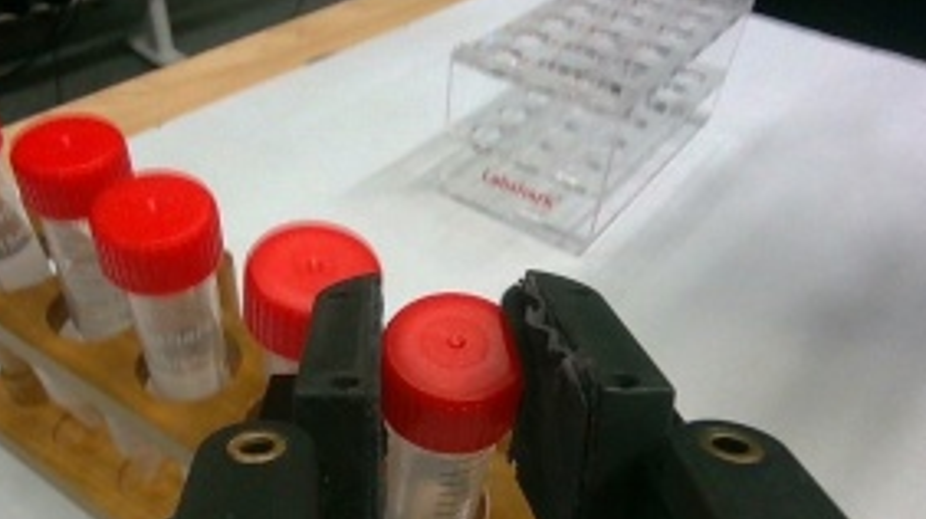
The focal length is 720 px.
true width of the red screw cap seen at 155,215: 0.020 m
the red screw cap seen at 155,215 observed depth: 0.117 m
